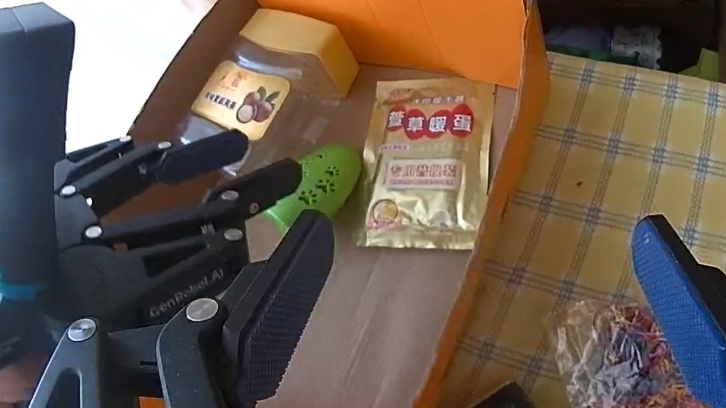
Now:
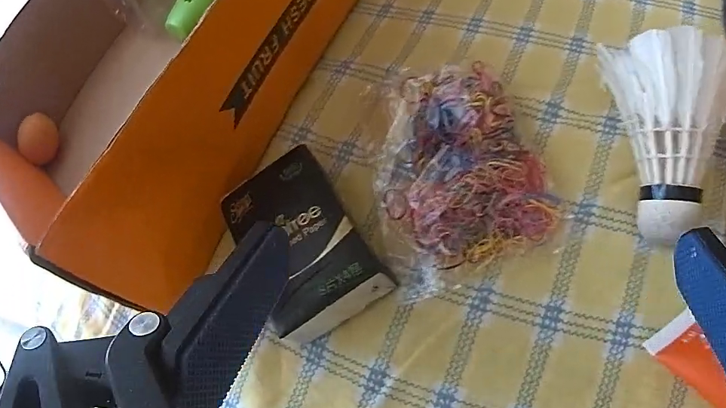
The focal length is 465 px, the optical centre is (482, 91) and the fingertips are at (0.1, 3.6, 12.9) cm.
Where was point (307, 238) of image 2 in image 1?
out of view
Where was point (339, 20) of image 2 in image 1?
[499, 214]
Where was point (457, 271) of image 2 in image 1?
out of view
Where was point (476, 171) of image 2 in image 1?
[663, 393]
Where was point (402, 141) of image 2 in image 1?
[594, 365]
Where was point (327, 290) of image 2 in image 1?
out of view
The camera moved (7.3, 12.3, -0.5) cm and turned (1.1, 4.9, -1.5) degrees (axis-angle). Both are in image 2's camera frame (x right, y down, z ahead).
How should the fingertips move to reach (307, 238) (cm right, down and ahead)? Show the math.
Same point in image 1: out of view, so can't triangulate
Depth by eye ≈ 16.8 cm
Right of the camera ≈ -6.9 cm
Down from the camera ≈ 5.8 cm
Offset = (right, down, depth) − fingertips = (-6.9, 5.8, 16.8) − (0.1, 3.6, 12.9) = (-7.0, 2.2, 3.9) cm
Would closing now pinch that exact spot? no
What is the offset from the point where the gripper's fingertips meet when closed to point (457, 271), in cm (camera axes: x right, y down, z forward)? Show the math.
Same point in image 1: out of view, so can't triangulate
Depth by eye ≈ 18.1 cm
Right of the camera ≈ -1.0 cm
Down from the camera ≈ 7.4 cm
Offset = (right, down, depth) − fingertips = (-1.0, 7.4, 18.1) − (0.1, 3.6, 12.9) = (-1.1, 3.8, 5.2) cm
Would closing now pinch that exact spot? no
